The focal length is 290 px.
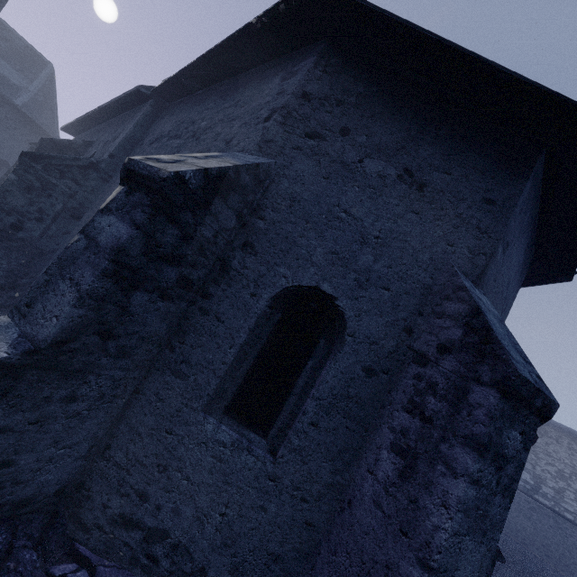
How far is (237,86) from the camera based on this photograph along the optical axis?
5.46 metres

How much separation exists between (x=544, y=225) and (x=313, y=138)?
443 cm

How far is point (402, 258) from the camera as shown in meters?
3.58

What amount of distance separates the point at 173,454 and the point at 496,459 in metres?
3.10

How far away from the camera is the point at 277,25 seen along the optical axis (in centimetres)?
428

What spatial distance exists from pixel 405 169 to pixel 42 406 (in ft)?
15.1

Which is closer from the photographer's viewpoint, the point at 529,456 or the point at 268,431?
the point at 268,431

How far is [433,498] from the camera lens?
2.37 m

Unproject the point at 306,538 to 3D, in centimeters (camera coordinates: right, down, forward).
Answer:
(18, 262, 303)

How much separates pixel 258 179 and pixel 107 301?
209 cm

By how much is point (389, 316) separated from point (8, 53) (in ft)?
95.5

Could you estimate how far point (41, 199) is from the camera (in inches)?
275

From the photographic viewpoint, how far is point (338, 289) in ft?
11.5

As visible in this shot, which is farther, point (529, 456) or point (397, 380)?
point (529, 456)

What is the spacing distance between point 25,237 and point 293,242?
729 centimetres

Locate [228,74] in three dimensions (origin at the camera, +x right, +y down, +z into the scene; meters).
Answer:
(-1.22, -4.36, 5.88)

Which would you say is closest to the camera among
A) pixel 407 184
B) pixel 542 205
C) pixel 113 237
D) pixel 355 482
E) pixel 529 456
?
pixel 113 237

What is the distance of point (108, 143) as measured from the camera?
853 cm

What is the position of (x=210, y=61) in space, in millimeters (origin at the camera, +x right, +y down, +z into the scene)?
(-1534, -4461, 5676)

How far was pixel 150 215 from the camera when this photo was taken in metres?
2.48

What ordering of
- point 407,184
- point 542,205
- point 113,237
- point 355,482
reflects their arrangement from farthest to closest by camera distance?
point 542,205, point 407,184, point 355,482, point 113,237

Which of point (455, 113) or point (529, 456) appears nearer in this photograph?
point (455, 113)

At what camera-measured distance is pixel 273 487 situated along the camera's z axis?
311 centimetres
